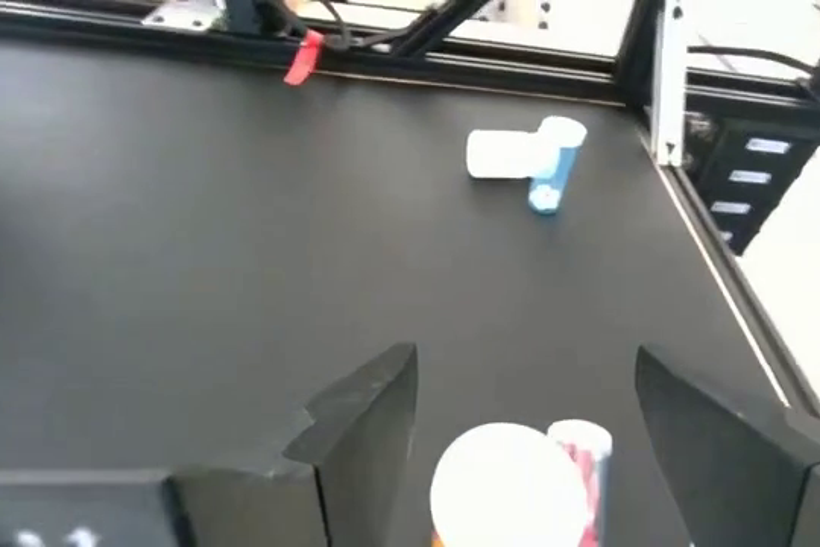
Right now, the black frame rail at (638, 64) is 44 centimetres from the gripper tips.
